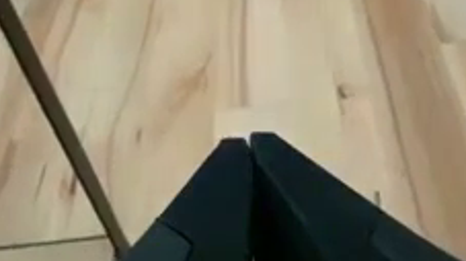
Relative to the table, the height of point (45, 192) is 0.0 inches.
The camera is 10.6 inches above the table.
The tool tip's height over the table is 7.3 inches.
